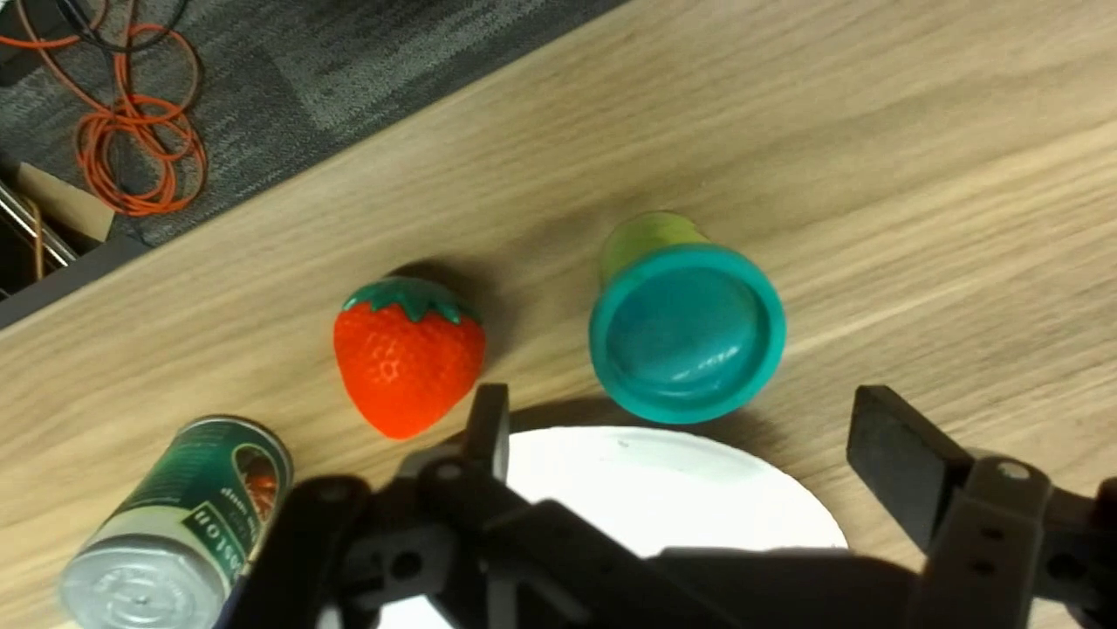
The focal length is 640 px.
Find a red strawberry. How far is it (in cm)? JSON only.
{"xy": [406, 371], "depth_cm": 18.4}
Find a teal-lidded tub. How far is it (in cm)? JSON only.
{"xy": [686, 332], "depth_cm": 17.1}
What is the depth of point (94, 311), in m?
0.218
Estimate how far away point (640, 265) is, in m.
0.157
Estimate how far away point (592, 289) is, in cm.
21.9
